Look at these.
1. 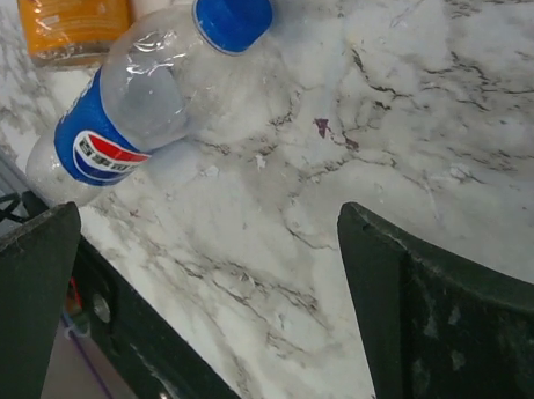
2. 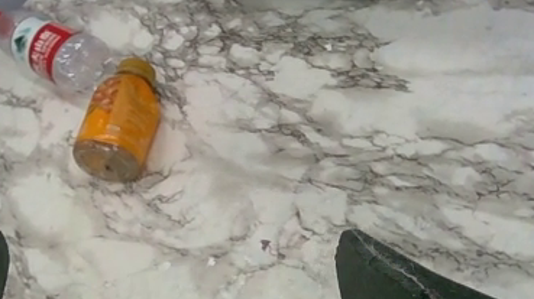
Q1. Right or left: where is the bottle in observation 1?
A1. left

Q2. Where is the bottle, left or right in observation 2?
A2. left

